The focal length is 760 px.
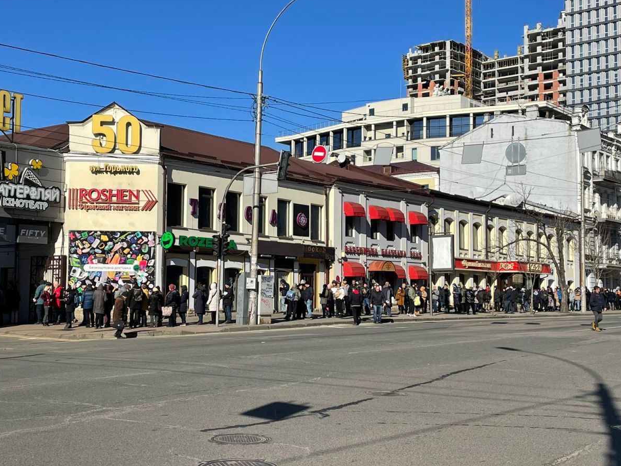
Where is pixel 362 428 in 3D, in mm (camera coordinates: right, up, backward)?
(581, -2167, -8366)

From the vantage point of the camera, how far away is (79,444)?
7.25 metres

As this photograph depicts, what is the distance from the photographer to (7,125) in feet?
102

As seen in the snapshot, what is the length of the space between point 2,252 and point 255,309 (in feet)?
45.1

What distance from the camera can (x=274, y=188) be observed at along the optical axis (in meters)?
29.1

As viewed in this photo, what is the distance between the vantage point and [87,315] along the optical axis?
93.3 ft

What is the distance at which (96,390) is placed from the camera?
1073cm

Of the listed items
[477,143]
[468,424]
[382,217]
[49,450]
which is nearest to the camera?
[49,450]

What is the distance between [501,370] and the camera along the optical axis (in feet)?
45.9

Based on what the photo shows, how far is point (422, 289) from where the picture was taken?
41.3 metres

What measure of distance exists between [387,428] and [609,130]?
7456cm

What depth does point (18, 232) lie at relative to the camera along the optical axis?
103ft

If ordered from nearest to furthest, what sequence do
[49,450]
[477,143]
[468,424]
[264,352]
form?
[49,450], [468,424], [264,352], [477,143]

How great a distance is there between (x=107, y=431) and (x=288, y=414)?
2.27 metres

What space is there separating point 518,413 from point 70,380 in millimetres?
6757

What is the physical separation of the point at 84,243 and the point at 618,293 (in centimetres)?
4545

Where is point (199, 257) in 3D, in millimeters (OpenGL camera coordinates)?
(-5144, -1146, -35176)

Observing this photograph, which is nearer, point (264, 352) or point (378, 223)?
point (264, 352)

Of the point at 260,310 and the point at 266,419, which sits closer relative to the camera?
the point at 266,419

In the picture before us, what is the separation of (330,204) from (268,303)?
546 inches

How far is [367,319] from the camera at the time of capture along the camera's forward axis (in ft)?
115

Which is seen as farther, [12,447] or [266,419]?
[266,419]

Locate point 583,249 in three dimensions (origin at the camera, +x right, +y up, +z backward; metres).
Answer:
(18.19, -1.08, -50.26)
